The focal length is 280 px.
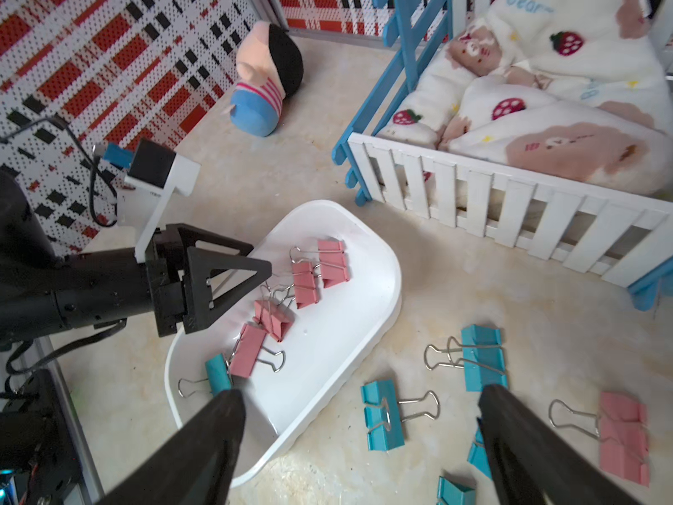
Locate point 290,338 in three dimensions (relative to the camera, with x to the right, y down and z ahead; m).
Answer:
(-0.052, 0.093, 0.337)

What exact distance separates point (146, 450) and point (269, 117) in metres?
0.46

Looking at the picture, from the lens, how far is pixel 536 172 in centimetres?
20.9

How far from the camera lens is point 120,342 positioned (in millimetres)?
444

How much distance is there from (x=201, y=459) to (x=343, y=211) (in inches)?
9.57

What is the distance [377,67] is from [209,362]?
49.9 centimetres

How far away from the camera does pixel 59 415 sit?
16.61 inches

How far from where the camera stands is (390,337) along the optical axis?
11.61 inches

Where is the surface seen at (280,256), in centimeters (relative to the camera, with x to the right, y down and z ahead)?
(-6.5, 0.4, 34.4)

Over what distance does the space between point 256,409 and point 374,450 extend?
0.14 metres

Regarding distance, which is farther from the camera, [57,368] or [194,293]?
[57,368]

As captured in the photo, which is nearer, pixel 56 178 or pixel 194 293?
pixel 194 293

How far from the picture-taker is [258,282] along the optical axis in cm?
29.4

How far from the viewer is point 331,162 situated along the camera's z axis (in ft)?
1.43

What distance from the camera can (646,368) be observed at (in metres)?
0.21

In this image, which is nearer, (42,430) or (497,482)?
(497,482)

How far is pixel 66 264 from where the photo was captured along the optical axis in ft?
0.77

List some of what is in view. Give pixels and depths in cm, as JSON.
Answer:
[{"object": "tabletop", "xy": [497, 284], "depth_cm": 27.4}, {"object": "storage box", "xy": [336, 349], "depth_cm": 31.0}]
